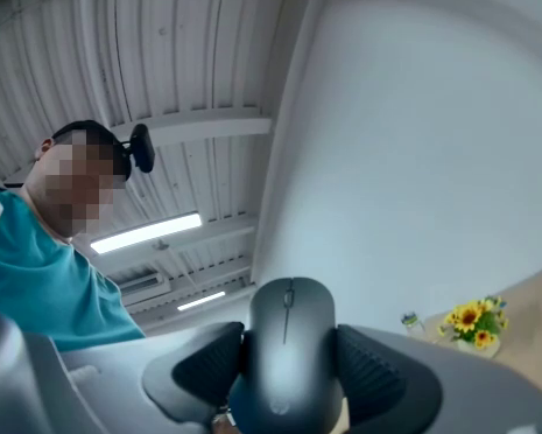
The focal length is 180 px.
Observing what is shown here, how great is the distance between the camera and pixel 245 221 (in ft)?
9.594

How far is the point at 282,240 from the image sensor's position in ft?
7.666

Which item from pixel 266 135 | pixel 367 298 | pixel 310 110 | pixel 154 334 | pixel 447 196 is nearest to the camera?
pixel 447 196

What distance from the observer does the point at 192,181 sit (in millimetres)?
2115

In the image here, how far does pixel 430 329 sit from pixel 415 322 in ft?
0.747

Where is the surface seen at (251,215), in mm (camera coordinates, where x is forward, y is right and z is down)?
(2980, -335, -33)

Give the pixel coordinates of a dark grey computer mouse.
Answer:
(286,354)

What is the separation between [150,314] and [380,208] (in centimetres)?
540.7

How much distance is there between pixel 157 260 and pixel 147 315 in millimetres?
2198

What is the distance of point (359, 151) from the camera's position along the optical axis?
968mm

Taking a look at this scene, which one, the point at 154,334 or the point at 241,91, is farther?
the point at 154,334

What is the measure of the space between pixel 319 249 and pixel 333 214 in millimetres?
434

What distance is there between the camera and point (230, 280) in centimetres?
468.6

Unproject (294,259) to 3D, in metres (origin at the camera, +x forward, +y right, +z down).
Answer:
(2.165, 0.294, 0.538)

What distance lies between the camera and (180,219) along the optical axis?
163.6 centimetres

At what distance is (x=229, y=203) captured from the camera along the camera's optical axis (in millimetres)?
2685

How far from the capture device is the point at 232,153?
6.763 ft

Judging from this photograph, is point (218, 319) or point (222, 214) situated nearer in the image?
point (222, 214)
